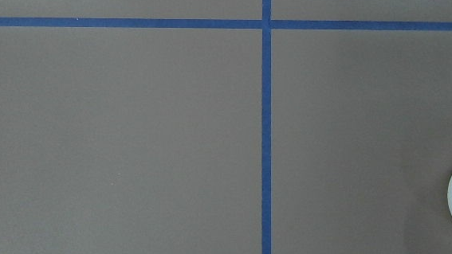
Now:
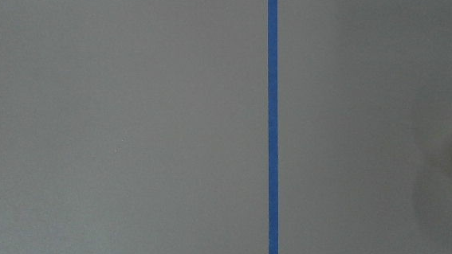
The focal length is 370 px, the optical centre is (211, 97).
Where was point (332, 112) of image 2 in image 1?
[323, 149]
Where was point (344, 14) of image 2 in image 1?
[335, 55]
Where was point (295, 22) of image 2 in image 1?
[288, 62]
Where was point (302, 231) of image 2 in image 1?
out of view
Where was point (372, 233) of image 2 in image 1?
out of view
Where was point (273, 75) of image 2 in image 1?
[267, 112]
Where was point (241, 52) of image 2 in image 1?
[236, 90]
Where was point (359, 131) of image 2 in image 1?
[351, 168]
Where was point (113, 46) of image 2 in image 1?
[114, 82]
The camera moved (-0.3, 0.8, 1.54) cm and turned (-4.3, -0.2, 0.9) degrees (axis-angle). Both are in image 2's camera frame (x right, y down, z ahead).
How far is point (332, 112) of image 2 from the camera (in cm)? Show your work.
In image 1: (323, 149)
Lens distortion: small
With the camera's turn undone = (323, 149) rotated by (4.3, 0.2, -0.9) degrees = (324, 119)
Shift in x = 324 − 332 = -8 px, too small to triangulate
Depth by eye ≈ 38.4 cm
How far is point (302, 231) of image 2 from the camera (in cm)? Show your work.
In image 1: out of view, so can't triangulate
Depth by eye ≈ 38.8 cm
